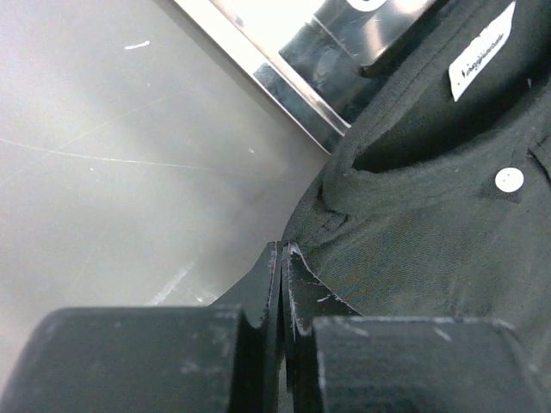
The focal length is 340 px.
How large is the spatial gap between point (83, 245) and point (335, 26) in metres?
0.16

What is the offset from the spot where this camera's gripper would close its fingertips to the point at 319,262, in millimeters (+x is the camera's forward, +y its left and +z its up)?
(10, -18, -7)

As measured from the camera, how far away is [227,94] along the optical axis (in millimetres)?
159

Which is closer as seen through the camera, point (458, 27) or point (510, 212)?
point (458, 27)

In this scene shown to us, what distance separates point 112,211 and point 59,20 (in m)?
0.09

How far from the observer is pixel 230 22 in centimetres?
15.3

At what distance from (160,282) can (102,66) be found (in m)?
0.10

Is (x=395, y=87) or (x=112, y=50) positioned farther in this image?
(x=112, y=50)

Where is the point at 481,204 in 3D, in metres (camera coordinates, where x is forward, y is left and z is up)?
(0.168, -0.102, 0.001)

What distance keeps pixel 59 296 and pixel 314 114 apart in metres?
0.15

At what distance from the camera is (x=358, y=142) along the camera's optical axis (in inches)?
4.99

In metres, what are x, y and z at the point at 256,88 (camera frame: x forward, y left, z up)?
(0.160, 0.011, 0.057)

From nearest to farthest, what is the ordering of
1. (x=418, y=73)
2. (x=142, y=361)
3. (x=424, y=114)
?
1. (x=142, y=361)
2. (x=418, y=73)
3. (x=424, y=114)

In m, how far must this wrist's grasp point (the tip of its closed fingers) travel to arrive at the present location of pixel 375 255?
0.05

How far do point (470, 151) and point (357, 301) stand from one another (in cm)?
8.8

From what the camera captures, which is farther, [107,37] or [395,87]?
[107,37]

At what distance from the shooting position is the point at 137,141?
0.518 ft

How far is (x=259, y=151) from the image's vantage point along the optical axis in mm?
162

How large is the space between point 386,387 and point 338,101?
14.9 centimetres

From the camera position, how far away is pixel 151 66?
0.16m

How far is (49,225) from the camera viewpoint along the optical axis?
157 mm

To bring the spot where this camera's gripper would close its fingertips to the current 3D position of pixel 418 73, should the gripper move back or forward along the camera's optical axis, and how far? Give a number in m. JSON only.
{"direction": "back", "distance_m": 0.023}

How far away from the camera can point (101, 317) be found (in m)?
0.03

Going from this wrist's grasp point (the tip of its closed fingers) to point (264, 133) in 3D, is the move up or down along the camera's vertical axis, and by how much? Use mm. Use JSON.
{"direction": "up", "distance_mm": 54}

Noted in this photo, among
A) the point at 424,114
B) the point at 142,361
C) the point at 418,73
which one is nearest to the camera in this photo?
the point at 142,361

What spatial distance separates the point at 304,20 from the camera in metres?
0.16

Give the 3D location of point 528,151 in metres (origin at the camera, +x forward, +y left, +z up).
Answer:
(0.166, -0.124, 0.028)
